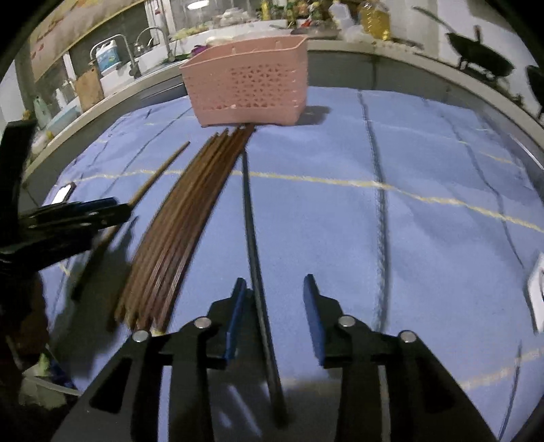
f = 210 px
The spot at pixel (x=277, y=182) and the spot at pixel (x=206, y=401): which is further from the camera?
spot at pixel (x=277, y=182)
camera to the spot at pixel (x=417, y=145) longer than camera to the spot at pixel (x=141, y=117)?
no
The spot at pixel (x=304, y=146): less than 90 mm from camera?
no
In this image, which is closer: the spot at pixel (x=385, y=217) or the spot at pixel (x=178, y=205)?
spot at pixel (x=385, y=217)
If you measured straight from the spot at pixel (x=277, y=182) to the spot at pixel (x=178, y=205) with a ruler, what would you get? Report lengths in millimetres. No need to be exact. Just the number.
92
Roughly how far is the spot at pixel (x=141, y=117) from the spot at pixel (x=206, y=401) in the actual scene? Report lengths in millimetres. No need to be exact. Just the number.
575
